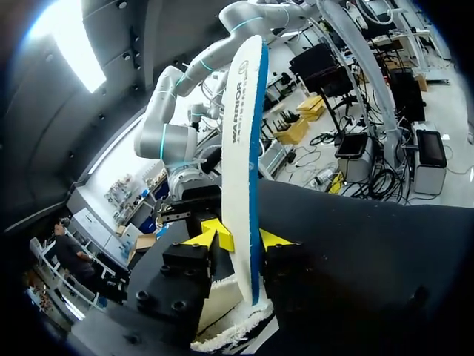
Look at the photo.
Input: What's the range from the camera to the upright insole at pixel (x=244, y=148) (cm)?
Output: 10.4 centimeters or so.
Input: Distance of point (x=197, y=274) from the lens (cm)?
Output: 6.7 centimeters or so.
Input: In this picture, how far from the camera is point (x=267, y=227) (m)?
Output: Close to 0.272 meters.
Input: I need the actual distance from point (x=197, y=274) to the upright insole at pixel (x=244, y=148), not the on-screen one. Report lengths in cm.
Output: My estimate is 8.3 centimeters.
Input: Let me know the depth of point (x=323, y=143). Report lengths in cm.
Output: I'd estimate 167.4 centimeters.
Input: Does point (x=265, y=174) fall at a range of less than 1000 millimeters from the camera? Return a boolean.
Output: false
